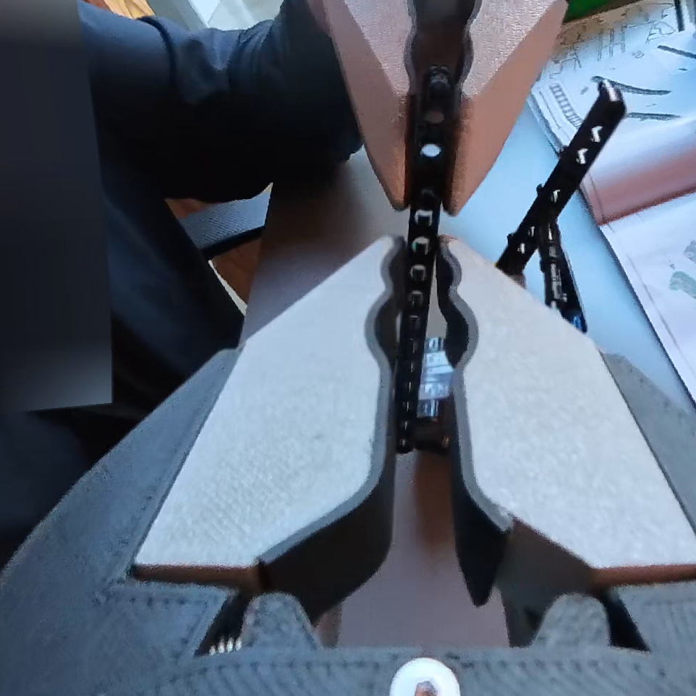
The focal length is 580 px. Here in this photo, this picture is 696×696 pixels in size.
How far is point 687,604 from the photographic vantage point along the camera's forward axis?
59 millimetres

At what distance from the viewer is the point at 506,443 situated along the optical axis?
0.258 ft

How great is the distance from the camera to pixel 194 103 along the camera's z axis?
1.392ft

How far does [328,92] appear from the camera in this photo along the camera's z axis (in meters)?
0.39

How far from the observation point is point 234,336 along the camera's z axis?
0.47m

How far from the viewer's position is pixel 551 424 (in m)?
0.08

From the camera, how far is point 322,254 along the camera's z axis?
419 mm

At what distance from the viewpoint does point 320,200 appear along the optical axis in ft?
1.53
